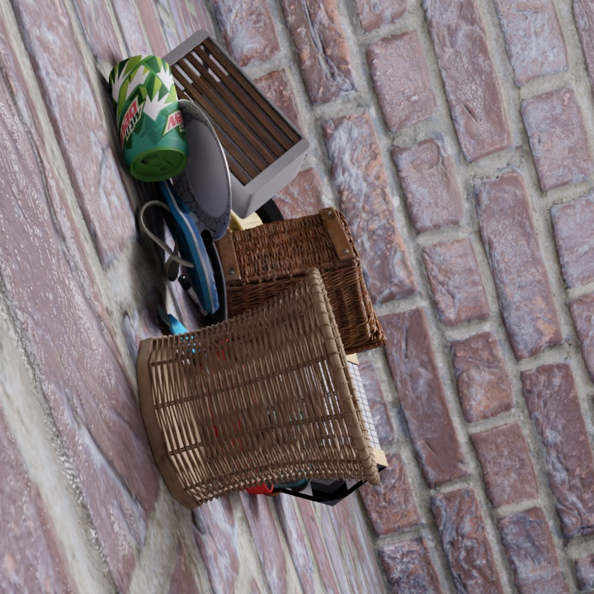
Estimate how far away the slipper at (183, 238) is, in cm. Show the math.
Edges: (147, 202), (220, 309)
Actual size across the view ≈ 16.4 cm
Size in the image = √((220 - 147)² + (309 - 202)²) = 130 px
Focal length ≈ 760 px
Depth = focal length × actual size / size in the image = 760 × 16.4 / 130 = 95.9 cm
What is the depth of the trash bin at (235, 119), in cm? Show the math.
Edges: (172, 49), (279, 191)
Actual size across the view ≈ 25.6 cm
Size in the image = √((279 - 172)² + (191 - 49)²) = 178 px
Depth = focal length × actual size / size in the image = 760 × 25.6 / 178 = 109.3 cm
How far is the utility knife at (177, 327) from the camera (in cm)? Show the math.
Edges: (158, 311), (196, 351)
Actual size across the view ≈ 6.8 cm
Size in the image = √((196 - 158)² + (351 - 311)²) = 55 px
Depth = focal length × actual size / size in the image = 760 × 6.8 / 55 = 94.0 cm
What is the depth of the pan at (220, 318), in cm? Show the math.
Edges: (231, 218), (264, 495)
Actual size across the view ≈ 37.3 cm
Size in the image = √((264 - 231)² + (495 - 218)²) = 279 px
Depth = focal length × actual size / size in the image = 760 × 37.3 / 279 = 101.6 cm
